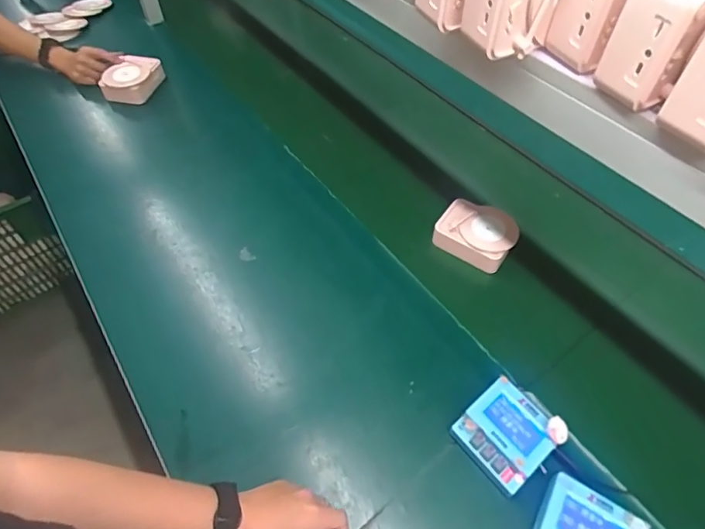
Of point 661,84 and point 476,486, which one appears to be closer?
point 661,84

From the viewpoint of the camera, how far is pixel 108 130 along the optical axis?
109.8 cm

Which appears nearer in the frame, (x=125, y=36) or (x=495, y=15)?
(x=495, y=15)

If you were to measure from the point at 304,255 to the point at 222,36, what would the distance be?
2.656ft

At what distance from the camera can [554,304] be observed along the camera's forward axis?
2.506 feet

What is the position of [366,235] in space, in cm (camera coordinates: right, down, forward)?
(2.6, -5.4, 86.2)

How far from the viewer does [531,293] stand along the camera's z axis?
78.9 centimetres

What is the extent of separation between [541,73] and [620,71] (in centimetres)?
7.1

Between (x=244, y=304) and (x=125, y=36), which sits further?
(x=125, y=36)

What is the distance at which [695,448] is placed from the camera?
658 millimetres

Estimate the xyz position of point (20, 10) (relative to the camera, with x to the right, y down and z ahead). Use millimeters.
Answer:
(-995, -766, 1407)

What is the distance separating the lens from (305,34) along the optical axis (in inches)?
61.10

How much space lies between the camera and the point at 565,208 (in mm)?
881

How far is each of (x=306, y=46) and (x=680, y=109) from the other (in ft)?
4.811

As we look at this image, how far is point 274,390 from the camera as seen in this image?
2.591ft

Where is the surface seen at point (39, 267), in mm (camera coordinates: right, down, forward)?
(-998, 2, 1586)

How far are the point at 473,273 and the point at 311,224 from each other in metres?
0.316

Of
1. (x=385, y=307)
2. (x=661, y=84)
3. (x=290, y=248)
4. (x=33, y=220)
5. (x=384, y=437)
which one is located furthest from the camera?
(x=33, y=220)

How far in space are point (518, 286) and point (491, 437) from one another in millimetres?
287

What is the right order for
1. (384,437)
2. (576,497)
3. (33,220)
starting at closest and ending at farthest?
(576,497) → (384,437) → (33,220)

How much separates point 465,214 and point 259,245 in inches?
15.33

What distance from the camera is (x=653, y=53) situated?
0.301 metres

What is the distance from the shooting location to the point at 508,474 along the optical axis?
595 millimetres
